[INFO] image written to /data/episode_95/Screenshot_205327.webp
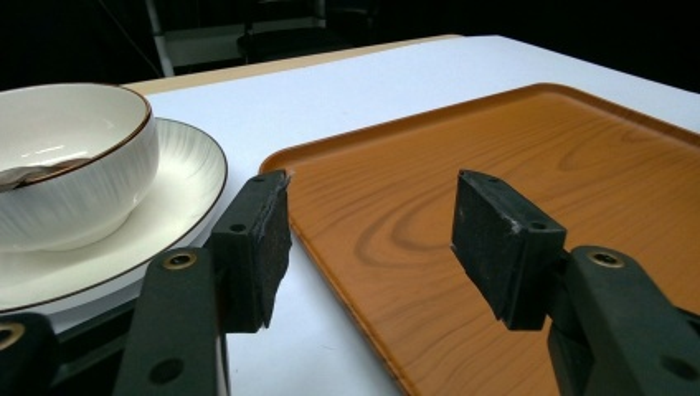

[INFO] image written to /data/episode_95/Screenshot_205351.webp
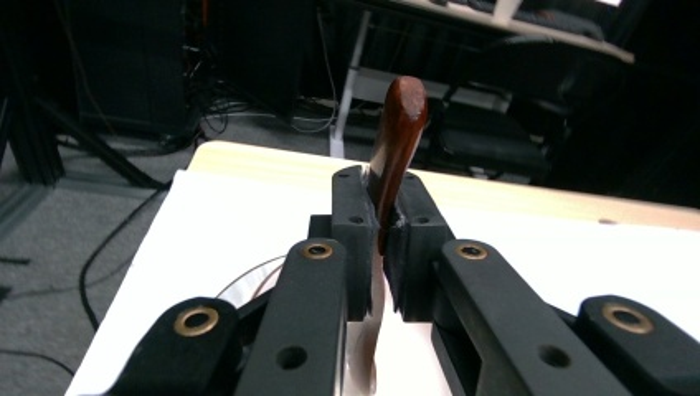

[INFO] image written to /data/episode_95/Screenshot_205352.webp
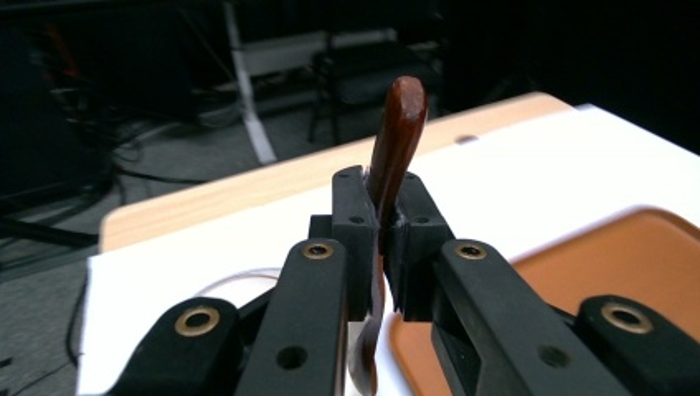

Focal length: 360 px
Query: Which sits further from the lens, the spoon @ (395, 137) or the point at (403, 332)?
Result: the point at (403, 332)
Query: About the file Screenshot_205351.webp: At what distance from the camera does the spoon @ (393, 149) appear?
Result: around 3.2 in
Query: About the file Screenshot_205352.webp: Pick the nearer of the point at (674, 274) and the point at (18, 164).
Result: the point at (674, 274)
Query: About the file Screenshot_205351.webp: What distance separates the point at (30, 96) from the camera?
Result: around 39.7 in
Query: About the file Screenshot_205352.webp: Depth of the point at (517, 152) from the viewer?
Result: around 20.4 in
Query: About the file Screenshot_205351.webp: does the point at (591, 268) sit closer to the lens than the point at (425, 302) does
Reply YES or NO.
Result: NO
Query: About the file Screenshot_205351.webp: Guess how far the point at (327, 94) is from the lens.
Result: around 73.7 in
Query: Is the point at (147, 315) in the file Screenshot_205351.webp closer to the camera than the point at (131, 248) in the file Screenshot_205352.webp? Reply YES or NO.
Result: YES
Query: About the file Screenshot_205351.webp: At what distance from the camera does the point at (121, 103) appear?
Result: around 50.7 in
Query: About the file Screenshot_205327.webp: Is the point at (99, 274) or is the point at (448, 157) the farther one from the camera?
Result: the point at (448, 157)
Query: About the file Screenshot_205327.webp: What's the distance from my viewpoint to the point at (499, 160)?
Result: around 11.5 in
